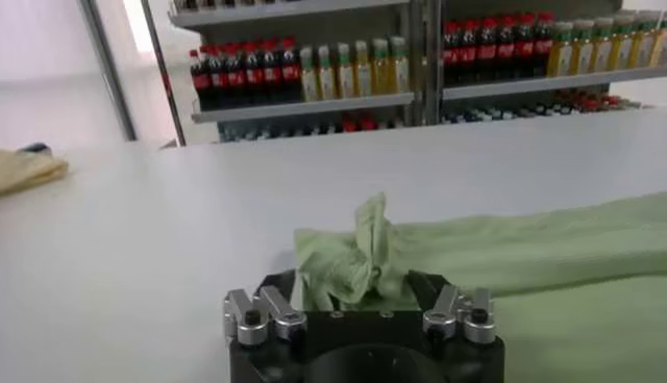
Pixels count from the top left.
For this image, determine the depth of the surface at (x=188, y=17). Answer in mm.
Maybe 1247 millimetres.

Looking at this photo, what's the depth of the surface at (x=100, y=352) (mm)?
It's roughly 211 millimetres from the lens.

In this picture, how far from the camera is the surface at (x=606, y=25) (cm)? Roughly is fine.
The depth is 124 centimetres.

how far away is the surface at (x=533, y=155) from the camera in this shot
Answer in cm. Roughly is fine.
Looks like 43 centimetres.

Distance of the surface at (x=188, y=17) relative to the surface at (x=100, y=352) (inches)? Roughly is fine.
I'd say 53 inches.

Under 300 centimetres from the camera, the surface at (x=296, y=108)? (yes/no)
Yes

